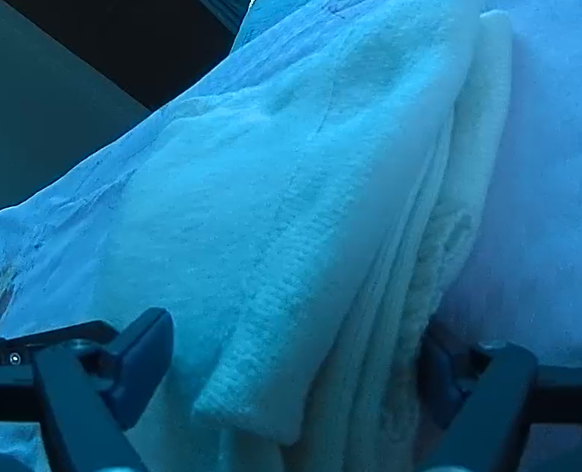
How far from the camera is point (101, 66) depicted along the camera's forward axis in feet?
8.546

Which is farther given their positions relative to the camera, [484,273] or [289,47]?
[289,47]

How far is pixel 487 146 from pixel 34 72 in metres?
2.786

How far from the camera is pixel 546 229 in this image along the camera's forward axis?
131 mm

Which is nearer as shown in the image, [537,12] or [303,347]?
[303,347]

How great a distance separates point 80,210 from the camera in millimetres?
512

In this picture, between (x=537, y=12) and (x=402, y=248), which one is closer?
(x=402, y=248)

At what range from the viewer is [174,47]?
2378 mm

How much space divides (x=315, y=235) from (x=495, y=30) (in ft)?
0.290

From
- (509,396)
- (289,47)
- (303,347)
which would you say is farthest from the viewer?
(289,47)

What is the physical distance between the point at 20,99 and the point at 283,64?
251.2 centimetres

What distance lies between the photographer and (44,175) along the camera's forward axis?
2.438 metres

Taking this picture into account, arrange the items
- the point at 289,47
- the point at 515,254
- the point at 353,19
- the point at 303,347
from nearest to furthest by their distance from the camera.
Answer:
the point at 303,347, the point at 515,254, the point at 353,19, the point at 289,47

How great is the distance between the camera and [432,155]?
13.0cm

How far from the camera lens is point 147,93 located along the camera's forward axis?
269.0 centimetres

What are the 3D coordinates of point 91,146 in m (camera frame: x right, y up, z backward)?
(-0.984, 0.429, -2.636)

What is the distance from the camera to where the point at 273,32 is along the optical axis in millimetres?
359

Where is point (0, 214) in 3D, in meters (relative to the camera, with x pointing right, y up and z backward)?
(-0.511, 0.030, -0.903)

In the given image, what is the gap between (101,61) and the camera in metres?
2.577

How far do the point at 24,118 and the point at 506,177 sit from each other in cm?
267.3

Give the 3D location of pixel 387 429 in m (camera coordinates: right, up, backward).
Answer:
(0.021, -0.042, -0.118)

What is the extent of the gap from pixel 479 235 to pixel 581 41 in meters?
0.075

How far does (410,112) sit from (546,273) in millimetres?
51
